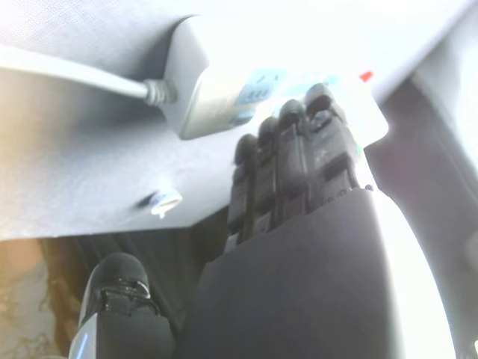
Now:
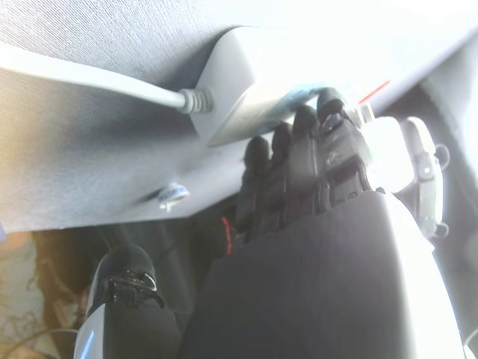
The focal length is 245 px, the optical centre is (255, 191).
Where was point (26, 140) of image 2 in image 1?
[2, 138]
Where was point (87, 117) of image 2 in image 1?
[59, 114]
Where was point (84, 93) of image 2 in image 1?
[51, 89]
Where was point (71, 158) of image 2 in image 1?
[51, 158]
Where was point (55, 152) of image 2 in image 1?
[33, 151]
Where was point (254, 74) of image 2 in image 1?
[207, 58]
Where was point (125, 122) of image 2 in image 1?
[98, 119]
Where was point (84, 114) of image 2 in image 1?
[54, 111]
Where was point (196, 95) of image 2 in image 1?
[157, 84]
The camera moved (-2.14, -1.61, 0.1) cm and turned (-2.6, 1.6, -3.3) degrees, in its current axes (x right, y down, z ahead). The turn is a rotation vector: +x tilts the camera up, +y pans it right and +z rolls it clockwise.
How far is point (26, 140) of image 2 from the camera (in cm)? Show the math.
Same point in image 1: (2, 138)
Lens distortion: too large to triangulate
Depth by eye ~ 12.0 cm
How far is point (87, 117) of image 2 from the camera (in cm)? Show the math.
Same point in image 1: (59, 114)
Lens distortion: small
Without the rotation = (59, 114) rotated by (2.6, -1.6, 3.3) degrees = (49, 88)
Disparity in x = 49 - 87 = -38 px
Pixels from centre = 49 - 255 = -206 px
Depth = (focal length * move right - pixels from centre * move ahead) / disparity = (245 * (-2.14) - (-206) * 0.1) / (-38) = (-524.3 - (-20.6)) / (-38) = -503.7 / (-38) = 13.3 cm
